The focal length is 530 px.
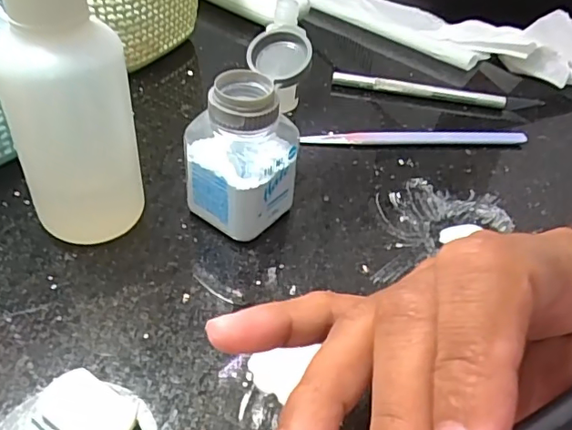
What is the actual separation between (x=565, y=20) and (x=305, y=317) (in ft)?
1.66

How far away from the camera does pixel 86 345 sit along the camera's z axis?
0.665ft

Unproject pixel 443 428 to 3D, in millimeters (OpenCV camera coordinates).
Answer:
(31, 42, 104)

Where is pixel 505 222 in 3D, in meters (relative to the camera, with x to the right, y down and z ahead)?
(0.114, 0.004, 0.275)

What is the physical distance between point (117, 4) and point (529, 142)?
0.26 meters

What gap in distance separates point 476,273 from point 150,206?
0.18 metres

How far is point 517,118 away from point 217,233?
0.23 m

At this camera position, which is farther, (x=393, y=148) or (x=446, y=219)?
(x=393, y=148)

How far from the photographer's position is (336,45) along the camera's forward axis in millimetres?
440

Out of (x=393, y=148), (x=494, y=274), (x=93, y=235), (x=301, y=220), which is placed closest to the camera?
(x=494, y=274)

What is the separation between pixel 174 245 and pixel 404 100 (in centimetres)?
19.9

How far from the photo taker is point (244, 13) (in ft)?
1.38

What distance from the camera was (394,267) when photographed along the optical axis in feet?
0.81

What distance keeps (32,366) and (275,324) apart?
104 mm

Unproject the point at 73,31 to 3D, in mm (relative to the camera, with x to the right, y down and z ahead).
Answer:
(-71, -62, 178)

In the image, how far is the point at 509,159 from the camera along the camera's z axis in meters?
0.32

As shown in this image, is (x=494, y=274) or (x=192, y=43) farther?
(x=192, y=43)

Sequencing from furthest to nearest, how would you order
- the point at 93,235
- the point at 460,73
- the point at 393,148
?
the point at 460,73
the point at 393,148
the point at 93,235

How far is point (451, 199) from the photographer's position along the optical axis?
0.28 meters

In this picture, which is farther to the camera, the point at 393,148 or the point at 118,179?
the point at 393,148

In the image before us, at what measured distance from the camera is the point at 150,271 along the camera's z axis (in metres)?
0.23

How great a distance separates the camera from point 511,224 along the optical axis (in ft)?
0.90

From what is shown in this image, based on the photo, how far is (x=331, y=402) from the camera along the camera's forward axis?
0.402 ft
